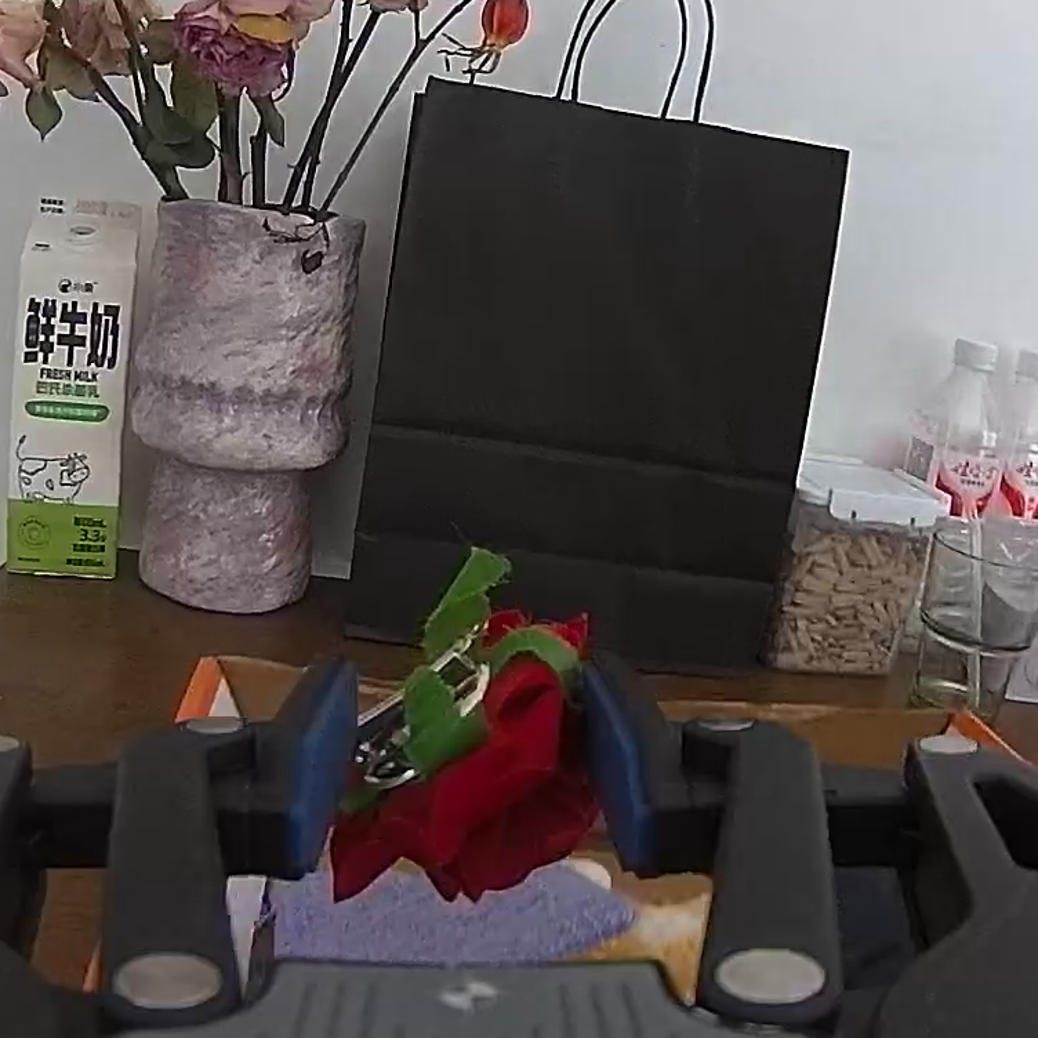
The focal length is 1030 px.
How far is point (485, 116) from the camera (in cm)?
57.2
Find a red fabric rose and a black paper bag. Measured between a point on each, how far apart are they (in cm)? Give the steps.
Red fabric rose: pixel (496, 787), depth ≈ 13.2 cm
Black paper bag: pixel (592, 387), depth ≈ 59.2 cm
Offset in the image plane ≈ 9.6 cm
Depth offset = 59.2 − 13.2 = 46.0 cm
Total distance = √(offset in the image plane² + depth offset²) = √(9.6² + 46.0²) = 47.0 cm
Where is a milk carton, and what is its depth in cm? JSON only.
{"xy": [75, 394], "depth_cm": 59.5}
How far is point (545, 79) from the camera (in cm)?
64.9
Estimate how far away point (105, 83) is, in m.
0.52
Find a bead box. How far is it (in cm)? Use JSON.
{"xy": [846, 592], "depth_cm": 62.3}
